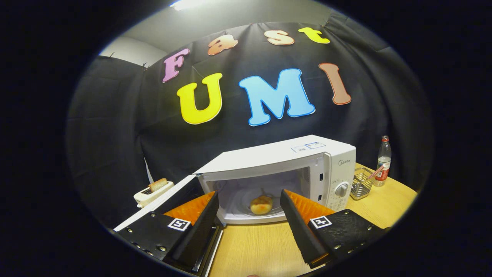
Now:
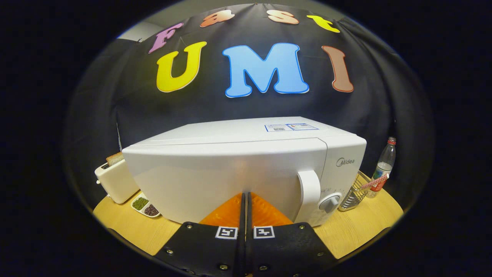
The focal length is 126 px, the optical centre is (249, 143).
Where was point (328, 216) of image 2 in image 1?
[345, 202]
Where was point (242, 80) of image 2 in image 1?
[261, 110]
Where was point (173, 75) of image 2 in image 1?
[198, 108]
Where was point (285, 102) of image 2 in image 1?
[298, 123]
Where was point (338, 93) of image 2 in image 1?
[339, 106]
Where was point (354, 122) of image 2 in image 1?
[356, 129]
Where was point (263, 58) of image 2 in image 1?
[275, 87]
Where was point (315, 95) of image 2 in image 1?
[320, 112]
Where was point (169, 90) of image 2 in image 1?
[197, 122]
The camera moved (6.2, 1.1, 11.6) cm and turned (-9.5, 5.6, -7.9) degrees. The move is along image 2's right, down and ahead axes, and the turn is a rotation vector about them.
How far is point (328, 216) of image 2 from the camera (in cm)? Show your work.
Same point in image 1: (345, 202)
Lens distortion: too large to triangulate
Estimated depth ≈ 16.6 cm
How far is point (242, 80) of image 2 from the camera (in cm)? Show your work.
Same point in image 1: (261, 110)
Lens distortion: too large to triangulate
Estimated depth ≈ 45.7 cm
